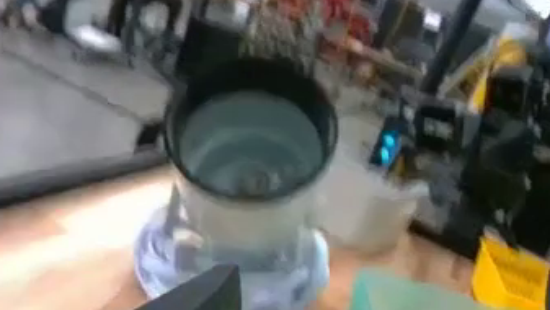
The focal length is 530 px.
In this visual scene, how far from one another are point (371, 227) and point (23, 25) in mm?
3087

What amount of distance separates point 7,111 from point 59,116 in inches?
7.49

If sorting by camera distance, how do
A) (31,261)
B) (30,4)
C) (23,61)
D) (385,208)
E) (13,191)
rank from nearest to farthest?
(31,261) → (13,191) → (385,208) → (23,61) → (30,4)

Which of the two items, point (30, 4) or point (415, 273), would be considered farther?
point (30, 4)

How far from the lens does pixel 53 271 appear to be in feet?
1.05

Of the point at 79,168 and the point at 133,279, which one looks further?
the point at 79,168

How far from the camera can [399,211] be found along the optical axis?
1.671ft

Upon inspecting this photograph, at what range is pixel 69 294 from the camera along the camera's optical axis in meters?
0.31

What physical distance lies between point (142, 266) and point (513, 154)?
410 millimetres

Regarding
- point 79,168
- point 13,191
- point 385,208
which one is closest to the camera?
point 13,191

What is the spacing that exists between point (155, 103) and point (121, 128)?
37.9 cm

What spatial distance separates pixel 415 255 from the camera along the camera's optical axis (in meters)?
0.49

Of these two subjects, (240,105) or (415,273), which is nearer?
(240,105)

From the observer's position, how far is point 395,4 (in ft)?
9.59

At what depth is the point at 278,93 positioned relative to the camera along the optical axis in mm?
326

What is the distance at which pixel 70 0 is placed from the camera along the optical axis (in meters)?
3.16

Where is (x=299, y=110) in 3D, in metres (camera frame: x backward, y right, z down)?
(-0.322, 0.016, -0.027)

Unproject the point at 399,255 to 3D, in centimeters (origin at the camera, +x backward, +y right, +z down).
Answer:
(-48.2, 11.7, 9.4)

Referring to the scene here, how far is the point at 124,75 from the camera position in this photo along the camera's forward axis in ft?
9.81

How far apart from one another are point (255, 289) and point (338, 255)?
0.11 m

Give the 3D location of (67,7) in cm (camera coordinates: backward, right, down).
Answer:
(-317.5, -113.3, -81.3)

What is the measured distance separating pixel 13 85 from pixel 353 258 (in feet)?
7.78

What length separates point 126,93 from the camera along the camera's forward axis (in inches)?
110.18
